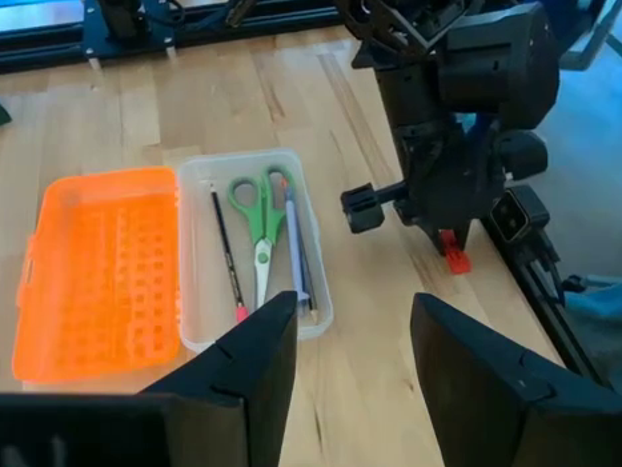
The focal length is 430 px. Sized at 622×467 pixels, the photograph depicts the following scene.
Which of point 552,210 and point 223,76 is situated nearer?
point 223,76

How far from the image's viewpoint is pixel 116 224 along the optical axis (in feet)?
1.512

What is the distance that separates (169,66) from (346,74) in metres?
0.255

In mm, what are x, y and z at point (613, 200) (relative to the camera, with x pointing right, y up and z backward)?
(1074, 116, -1506)

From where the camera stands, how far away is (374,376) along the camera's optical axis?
379 millimetres

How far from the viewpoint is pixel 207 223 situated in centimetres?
46.5

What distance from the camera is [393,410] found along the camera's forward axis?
1.190 ft

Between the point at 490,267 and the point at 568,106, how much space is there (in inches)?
67.09

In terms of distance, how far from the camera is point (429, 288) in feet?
1.402

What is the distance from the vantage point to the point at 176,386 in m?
0.061

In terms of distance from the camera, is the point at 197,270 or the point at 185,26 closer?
the point at 197,270

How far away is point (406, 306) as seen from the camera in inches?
16.40

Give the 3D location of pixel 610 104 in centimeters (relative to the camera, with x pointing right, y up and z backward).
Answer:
(126.6, 54.3, -179.3)

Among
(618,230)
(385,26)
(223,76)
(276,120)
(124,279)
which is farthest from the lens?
(618,230)

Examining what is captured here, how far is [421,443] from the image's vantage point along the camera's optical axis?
1.143ft

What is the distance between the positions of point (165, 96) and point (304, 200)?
26.9 centimetres

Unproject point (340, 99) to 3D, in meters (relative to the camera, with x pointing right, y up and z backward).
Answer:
(0.039, 0.181, -0.585)

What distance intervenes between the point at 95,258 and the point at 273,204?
0.189 meters

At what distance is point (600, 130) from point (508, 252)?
1.639 meters

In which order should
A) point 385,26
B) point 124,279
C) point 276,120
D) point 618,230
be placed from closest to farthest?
point 385,26, point 124,279, point 276,120, point 618,230

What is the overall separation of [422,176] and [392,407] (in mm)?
197

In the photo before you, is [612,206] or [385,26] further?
[612,206]

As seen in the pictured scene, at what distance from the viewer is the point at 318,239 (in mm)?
445
